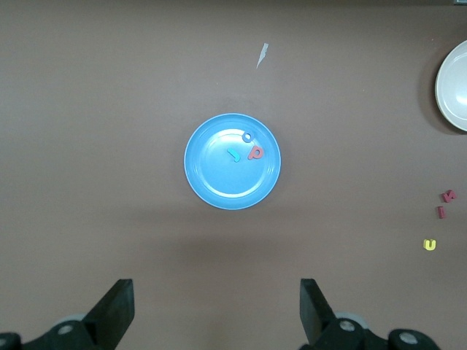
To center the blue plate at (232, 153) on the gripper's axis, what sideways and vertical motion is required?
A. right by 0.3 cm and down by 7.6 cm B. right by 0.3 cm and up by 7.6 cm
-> B
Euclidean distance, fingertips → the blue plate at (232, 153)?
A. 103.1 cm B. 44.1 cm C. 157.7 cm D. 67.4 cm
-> B
